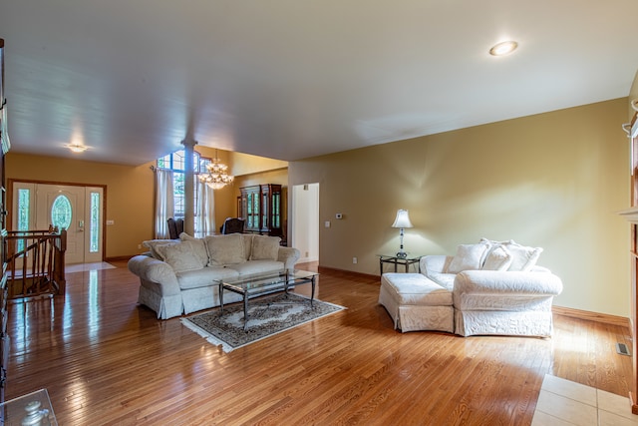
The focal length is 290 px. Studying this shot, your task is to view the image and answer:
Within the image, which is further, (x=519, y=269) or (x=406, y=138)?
(x=406, y=138)

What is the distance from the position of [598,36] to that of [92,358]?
197 inches

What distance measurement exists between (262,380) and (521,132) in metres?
4.47

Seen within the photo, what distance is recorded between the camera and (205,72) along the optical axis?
280 cm

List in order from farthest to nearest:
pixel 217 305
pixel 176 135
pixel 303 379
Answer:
pixel 176 135 → pixel 217 305 → pixel 303 379

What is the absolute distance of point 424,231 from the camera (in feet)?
16.5

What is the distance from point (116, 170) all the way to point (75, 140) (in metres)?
2.84

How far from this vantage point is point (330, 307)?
13.1 feet

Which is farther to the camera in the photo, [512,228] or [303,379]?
[512,228]

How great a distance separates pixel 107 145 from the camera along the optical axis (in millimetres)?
5832

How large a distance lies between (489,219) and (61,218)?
31.6 feet

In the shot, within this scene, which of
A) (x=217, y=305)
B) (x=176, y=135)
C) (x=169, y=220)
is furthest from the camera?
(x=169, y=220)

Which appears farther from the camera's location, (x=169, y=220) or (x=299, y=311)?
(x=169, y=220)

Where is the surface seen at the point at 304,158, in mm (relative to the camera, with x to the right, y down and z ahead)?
(-352, -1337, 7035)

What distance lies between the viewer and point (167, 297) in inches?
141

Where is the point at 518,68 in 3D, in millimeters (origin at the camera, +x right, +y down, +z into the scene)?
(1884, -1362, 2719)

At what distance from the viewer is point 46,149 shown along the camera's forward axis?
631 centimetres

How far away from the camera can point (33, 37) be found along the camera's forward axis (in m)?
2.25

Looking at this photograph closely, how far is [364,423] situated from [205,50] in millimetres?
3026

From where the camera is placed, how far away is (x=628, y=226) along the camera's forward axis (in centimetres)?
338

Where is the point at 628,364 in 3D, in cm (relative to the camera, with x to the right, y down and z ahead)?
(275, 134, 256)

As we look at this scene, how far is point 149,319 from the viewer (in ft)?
11.7

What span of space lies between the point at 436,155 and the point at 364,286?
2598 millimetres
